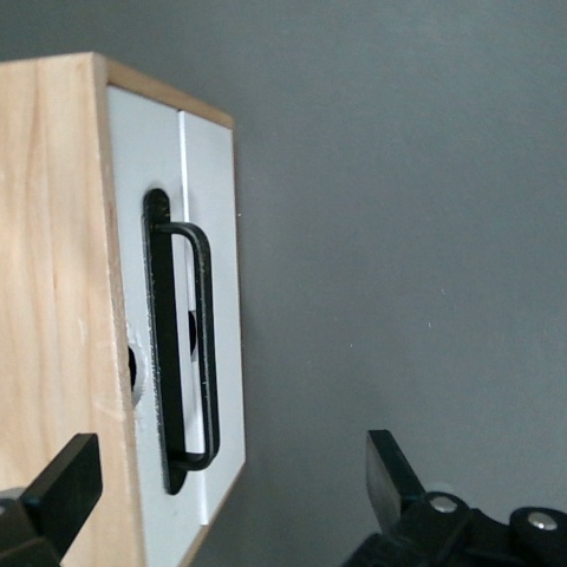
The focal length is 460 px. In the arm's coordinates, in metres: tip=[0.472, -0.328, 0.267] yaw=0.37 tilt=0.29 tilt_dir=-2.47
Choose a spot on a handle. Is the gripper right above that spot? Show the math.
Handle: pixel (204, 343)
Where the gripper would land: (333, 304)
Gap right in the image ≈ -0.058 m
Gap up in the image ≈ 0.008 m (measured parallel to the ground, though from here the point appears below the landing spot)
Image right, in the arm's axes = (cos(yaw), sin(yaw)) = (cos(0.37), sin(0.37)) = (0.932, 0.362)
Image up, in the arm's axes = (-sin(yaw), cos(yaw)) = (-0.362, 0.932)
Move = gap right × image right + gap up × image up = -0.058 × (0.932, 0.362) + 0.008 × (-0.362, 0.932) = (-0.057, -0.014) m
Goal = tip + move = (0.472, -0.328) + (-0.057, -0.014) = (0.415, -0.342) m
Distance to move = √((-0.057)² + (-0.014)²) = 0.059 m
Lined up (within 0.02 m)? 0.059 ≥ 0.02, so no
